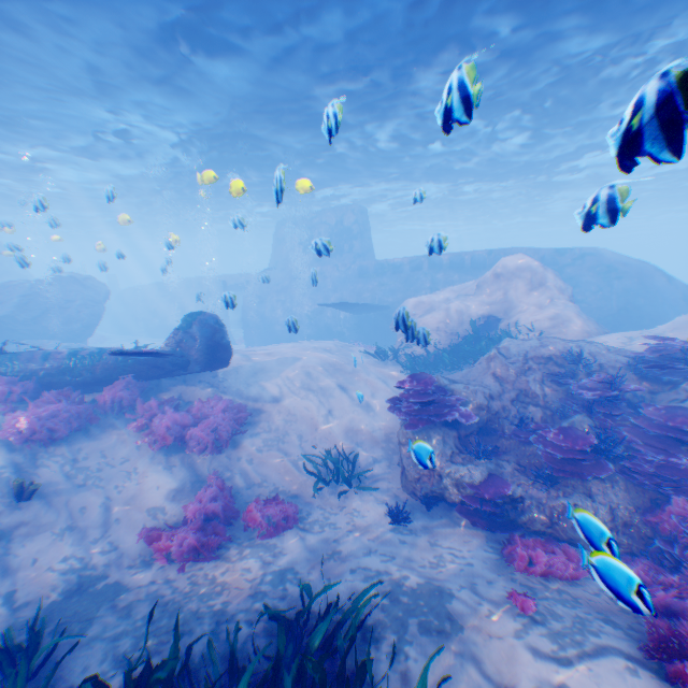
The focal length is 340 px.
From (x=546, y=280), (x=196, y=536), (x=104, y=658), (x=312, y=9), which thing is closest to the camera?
(x=104, y=658)

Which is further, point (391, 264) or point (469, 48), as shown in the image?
point (391, 264)

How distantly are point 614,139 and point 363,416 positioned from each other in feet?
31.9

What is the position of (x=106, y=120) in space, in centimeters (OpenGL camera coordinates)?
(-1095, 1030, -1589)

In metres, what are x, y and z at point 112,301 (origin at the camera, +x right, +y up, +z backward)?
(-26.81, 4.91, -39.81)

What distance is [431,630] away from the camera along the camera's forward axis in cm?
442

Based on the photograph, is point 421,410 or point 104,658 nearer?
point 104,658

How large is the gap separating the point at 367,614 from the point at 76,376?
9745mm

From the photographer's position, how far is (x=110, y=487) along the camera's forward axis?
775 centimetres

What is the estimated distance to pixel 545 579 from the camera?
17.8ft

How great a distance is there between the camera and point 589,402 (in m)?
7.98

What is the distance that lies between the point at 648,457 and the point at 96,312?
86.1ft

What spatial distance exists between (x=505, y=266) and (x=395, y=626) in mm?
14796

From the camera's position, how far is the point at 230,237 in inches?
2250

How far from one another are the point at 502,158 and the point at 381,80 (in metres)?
13.4

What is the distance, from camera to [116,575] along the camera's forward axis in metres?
6.12

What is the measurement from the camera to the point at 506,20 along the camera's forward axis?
34.3 feet

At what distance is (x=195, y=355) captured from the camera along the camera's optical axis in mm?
10461

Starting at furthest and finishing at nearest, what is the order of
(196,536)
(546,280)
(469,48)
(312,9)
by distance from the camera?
1. (546,280)
2. (469,48)
3. (312,9)
4. (196,536)

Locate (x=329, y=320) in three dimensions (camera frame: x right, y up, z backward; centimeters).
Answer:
(-108, 172, -2555)

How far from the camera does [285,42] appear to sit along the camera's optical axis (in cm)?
1107

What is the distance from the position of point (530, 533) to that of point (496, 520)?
676 millimetres

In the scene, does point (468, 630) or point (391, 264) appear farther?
point (391, 264)
